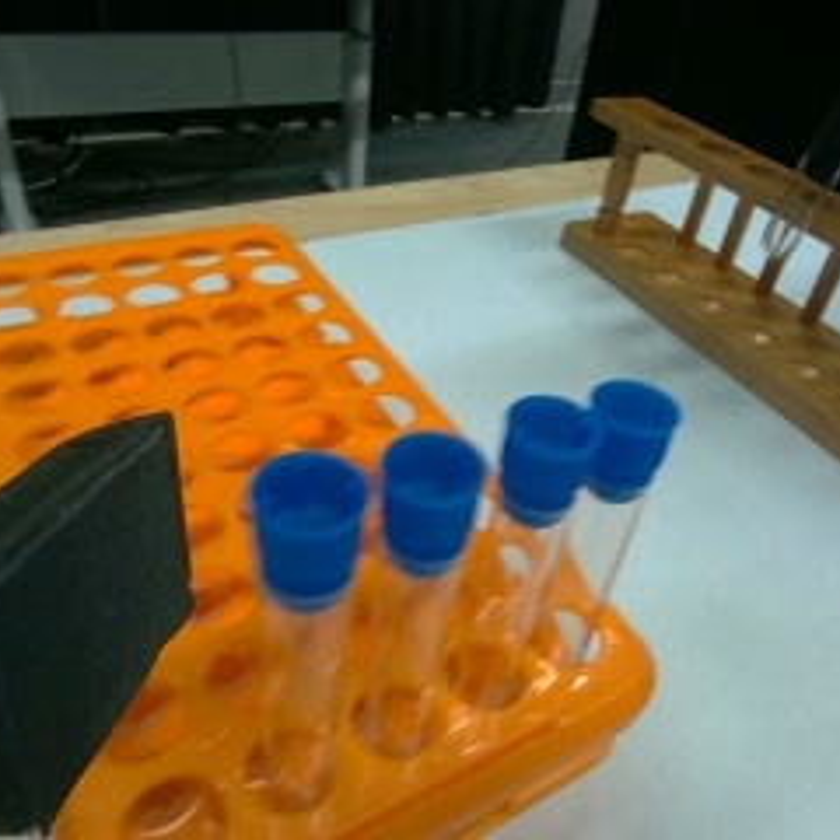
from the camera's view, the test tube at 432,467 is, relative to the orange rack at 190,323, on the right.
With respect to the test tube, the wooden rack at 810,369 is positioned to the right in the frame.
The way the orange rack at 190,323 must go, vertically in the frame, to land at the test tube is down.
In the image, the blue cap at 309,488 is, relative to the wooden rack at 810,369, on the left.
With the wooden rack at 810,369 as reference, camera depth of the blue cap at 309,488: closer.
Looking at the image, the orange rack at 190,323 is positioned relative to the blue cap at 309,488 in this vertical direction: up.
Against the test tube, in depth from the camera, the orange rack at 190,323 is farther.
